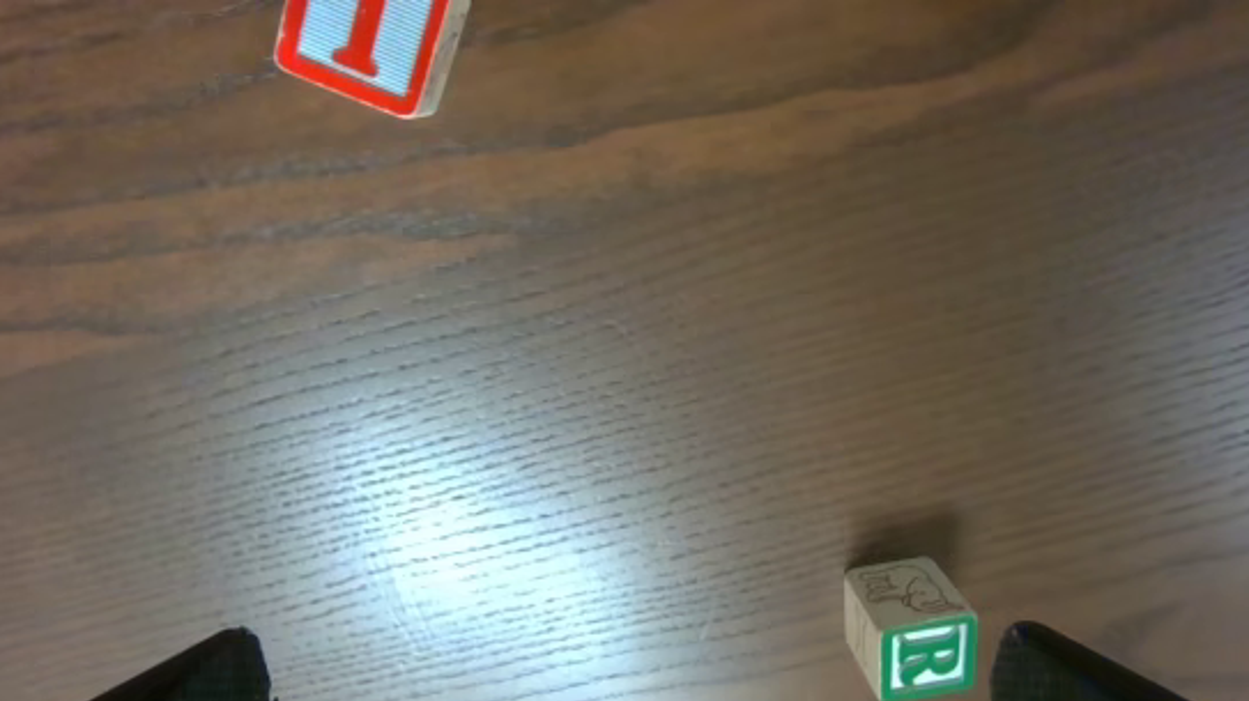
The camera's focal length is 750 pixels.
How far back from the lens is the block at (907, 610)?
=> 22.6 cm
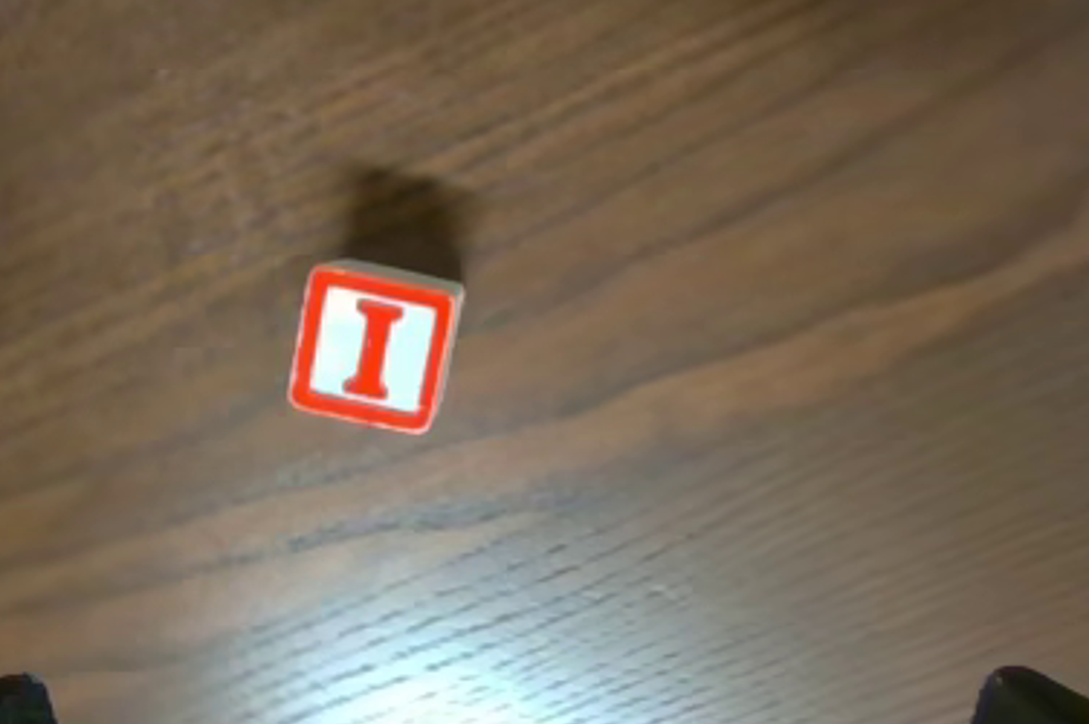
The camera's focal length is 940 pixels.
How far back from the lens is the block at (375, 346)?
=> 19.0 cm
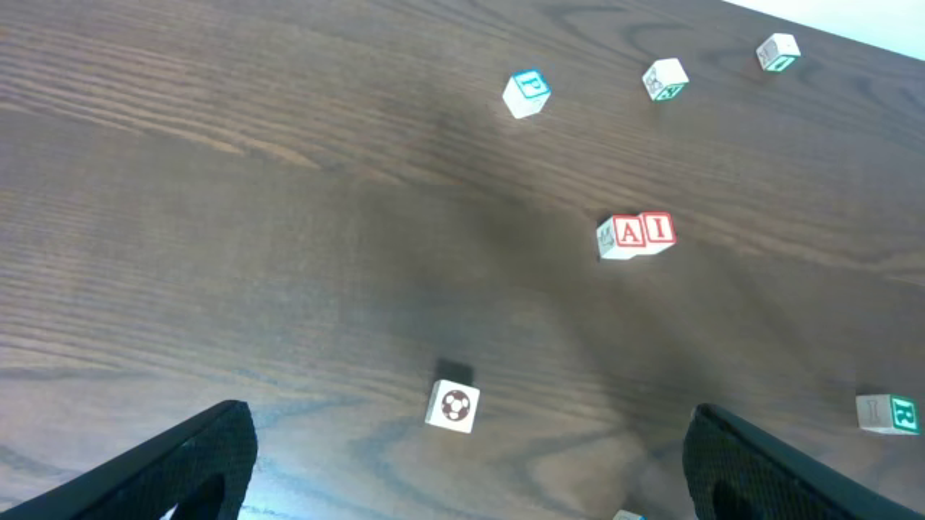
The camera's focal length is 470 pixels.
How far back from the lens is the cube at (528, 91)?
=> 43.4 cm
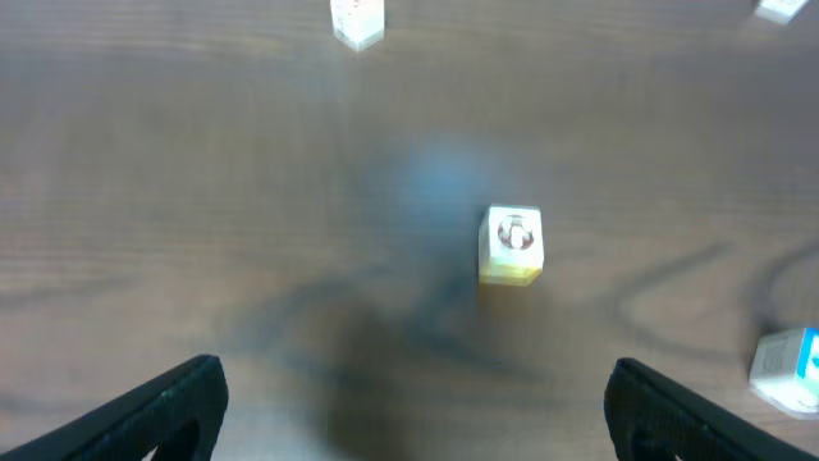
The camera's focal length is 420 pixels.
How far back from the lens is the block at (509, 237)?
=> 22.6 cm
